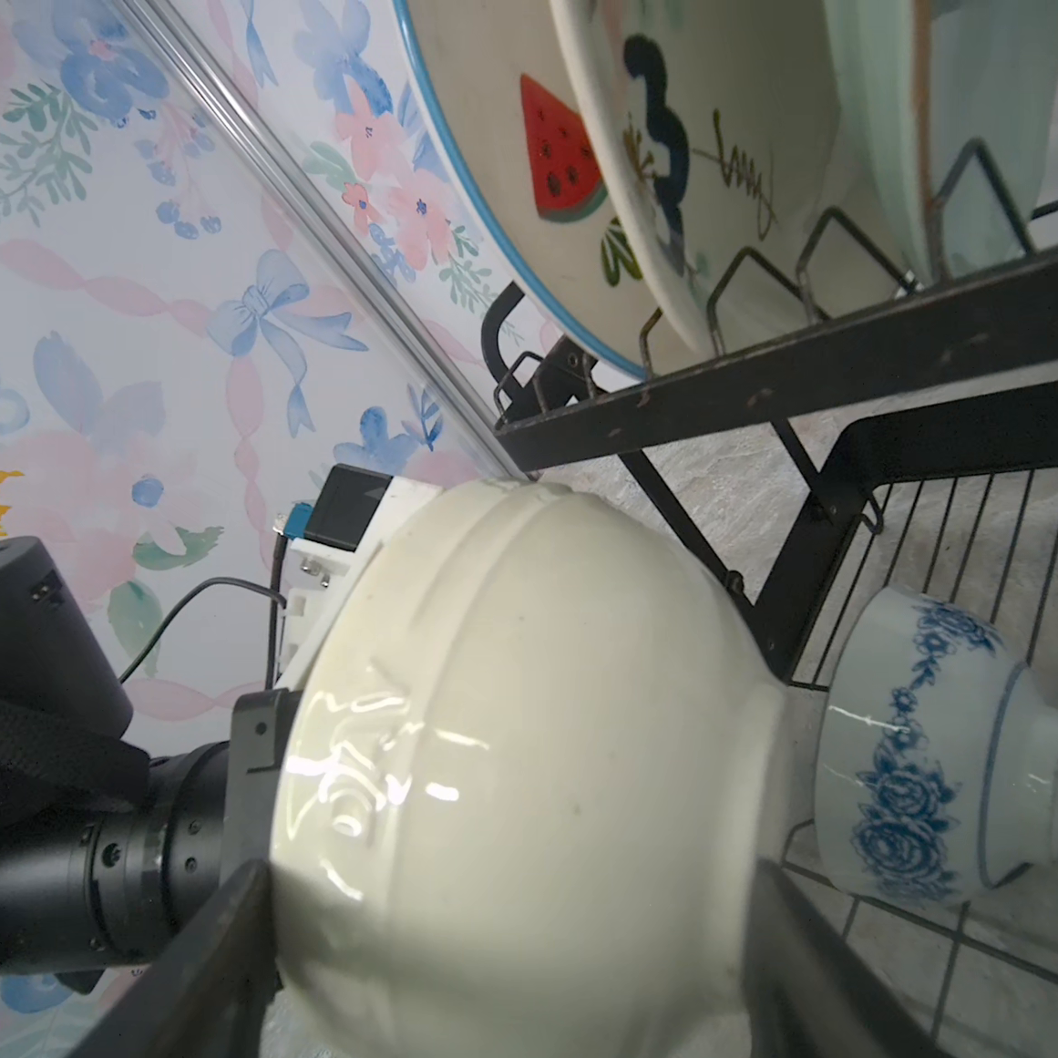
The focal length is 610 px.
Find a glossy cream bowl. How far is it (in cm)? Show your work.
Position in the image: (529, 814)
Edge pixels: (292, 734), (756, 855)
Size in the image = √((756 − 292)² + (855 − 734)²) = 480 px
Physical size ≈ 6.7 cm
Distance from the camera = focal length × physical size / size in the image = 610 × 6.7 / 480 = 8.5 cm
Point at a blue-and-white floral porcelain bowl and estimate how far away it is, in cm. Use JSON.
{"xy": [943, 784], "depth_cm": 19.2}
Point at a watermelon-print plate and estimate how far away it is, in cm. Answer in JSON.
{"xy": [487, 66], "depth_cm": 14.8}
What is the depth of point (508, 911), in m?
0.08
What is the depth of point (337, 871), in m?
0.08
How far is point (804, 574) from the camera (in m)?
0.35
